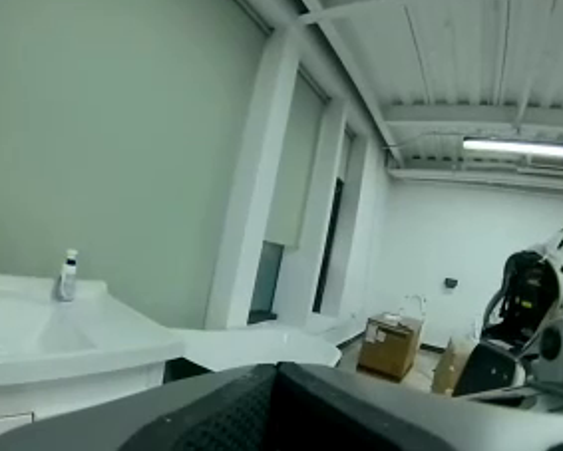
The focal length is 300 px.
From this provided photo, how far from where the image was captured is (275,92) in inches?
71.26

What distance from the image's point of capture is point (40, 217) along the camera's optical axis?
2.953 ft

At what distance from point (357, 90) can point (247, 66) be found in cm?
156.2

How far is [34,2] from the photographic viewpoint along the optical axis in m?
0.729

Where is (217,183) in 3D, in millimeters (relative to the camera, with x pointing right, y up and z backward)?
(-364, 240, -1685)

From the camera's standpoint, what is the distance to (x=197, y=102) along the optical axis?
1.476m

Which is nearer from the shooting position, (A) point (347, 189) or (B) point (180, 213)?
(B) point (180, 213)

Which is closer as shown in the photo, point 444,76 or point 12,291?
point 12,291

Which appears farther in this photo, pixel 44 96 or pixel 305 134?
pixel 305 134

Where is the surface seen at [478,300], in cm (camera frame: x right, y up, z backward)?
(274.1, -104.5, -370.0)

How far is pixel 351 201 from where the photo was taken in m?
3.367

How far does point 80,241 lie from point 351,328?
3318 millimetres

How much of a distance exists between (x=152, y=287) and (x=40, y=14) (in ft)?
4.069

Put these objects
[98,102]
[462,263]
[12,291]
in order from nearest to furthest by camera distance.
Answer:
[12,291], [98,102], [462,263]

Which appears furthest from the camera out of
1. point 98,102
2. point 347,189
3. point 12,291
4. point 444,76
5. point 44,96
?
point 347,189

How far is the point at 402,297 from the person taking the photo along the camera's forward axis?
4139 mm

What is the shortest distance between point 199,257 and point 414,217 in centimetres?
358.0

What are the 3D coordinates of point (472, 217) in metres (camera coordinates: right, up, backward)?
(2.731, 0.119, -3.901)

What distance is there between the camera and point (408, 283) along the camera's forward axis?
4.137 meters

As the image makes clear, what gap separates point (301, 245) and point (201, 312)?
121.3cm

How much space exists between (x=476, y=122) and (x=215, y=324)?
10.086 feet

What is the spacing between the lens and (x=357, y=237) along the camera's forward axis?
3.412 metres

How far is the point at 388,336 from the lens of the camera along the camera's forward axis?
2.771 meters
